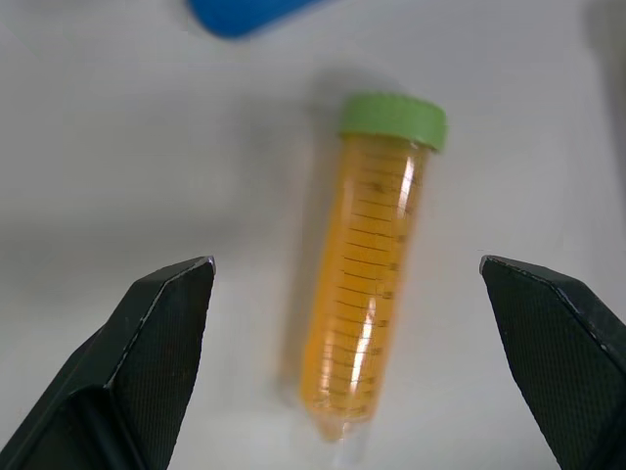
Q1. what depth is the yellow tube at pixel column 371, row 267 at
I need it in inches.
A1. 4.9

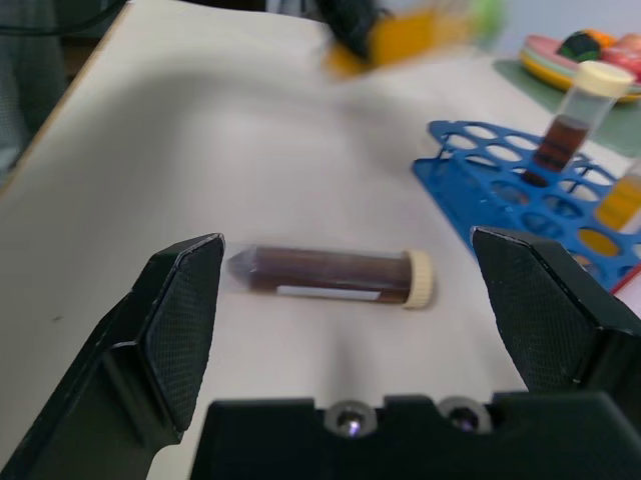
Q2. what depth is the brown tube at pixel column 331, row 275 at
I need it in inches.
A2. 8.1

